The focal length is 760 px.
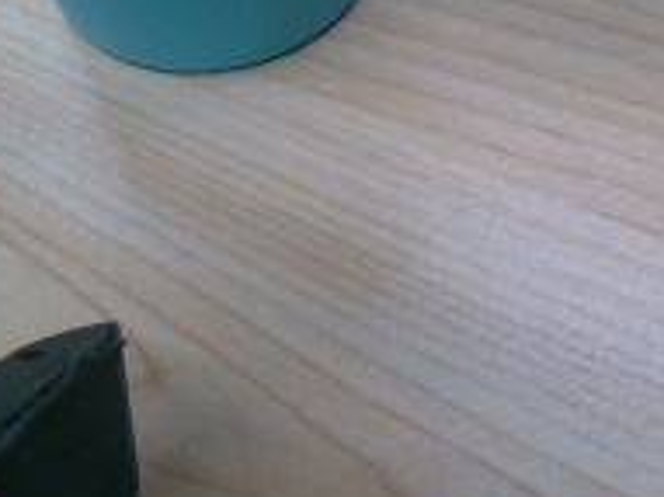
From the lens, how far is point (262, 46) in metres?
0.133

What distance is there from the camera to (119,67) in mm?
139

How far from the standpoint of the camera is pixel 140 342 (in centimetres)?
11.1

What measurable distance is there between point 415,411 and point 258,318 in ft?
0.088

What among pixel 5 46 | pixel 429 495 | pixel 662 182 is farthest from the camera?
pixel 5 46

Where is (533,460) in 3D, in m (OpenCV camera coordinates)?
(0.027, 0.028, 0.097)

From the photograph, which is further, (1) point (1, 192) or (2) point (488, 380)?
(1) point (1, 192)

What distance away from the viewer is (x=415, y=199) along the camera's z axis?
0.119 metres

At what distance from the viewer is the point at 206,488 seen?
99mm

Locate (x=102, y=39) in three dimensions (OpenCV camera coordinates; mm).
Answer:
(-39, -35, 136)

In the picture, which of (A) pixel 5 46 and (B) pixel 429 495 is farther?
(A) pixel 5 46

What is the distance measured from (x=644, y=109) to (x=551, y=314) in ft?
0.142

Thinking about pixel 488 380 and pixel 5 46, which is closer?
pixel 488 380

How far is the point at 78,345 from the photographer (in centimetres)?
7.7

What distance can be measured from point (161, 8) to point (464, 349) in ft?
0.232

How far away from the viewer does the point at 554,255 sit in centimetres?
11.2

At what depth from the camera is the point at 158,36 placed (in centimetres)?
12.9

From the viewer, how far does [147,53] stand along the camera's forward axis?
133 mm

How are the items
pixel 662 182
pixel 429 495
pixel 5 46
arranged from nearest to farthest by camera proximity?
pixel 429 495 < pixel 662 182 < pixel 5 46

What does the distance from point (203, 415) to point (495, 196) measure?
0.181 feet

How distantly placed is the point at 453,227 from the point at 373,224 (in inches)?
0.49

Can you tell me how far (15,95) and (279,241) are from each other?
0.056 m

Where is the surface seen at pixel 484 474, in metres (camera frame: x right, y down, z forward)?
(0.020, 0.030, 0.096)
